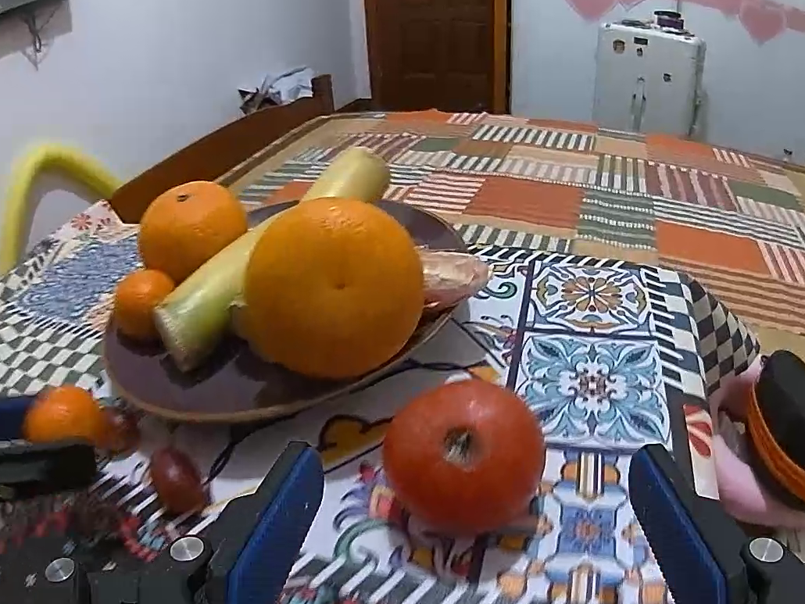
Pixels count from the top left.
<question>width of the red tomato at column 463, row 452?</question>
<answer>4.4 cm.</answer>
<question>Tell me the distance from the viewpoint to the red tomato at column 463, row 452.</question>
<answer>12.5 cm.</answer>
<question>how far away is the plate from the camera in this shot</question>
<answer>18.4 cm.</answer>
